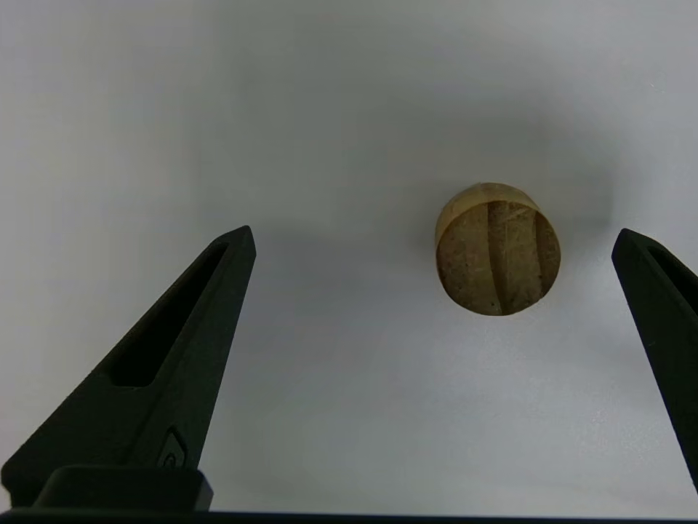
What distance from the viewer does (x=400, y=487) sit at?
18.1 centimetres

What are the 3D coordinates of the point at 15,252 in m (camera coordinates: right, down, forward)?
(-0.116, -0.003, 0.174)

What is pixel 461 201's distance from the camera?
127 mm

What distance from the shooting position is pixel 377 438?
0.174 metres

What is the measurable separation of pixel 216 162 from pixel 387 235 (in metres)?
0.057

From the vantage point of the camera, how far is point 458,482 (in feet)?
0.575

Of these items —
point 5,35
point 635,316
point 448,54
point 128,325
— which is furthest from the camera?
point 128,325

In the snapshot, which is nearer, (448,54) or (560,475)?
(448,54)

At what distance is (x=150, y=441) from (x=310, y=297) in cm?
9.1

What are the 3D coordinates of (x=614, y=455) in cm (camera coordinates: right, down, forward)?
(9.5, 6.9, 15.9)

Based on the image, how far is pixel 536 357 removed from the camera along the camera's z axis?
0.151 metres

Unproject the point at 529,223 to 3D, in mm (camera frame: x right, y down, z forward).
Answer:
(45, -10, 114)

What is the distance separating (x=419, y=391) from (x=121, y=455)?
11.6 centimetres

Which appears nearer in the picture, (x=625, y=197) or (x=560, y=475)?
(x=625, y=197)

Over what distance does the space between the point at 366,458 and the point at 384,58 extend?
0.458 feet

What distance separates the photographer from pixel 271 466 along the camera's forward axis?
7.46 inches

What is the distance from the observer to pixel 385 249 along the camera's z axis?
148mm

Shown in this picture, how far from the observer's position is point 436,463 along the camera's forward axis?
17.4 centimetres

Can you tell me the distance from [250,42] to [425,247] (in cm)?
7.7

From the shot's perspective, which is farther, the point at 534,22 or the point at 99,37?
the point at 99,37

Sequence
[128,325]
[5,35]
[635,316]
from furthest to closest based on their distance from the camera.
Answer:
[128,325] > [5,35] > [635,316]

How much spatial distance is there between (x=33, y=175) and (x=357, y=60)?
0.370 ft

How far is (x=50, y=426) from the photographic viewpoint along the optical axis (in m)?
0.069
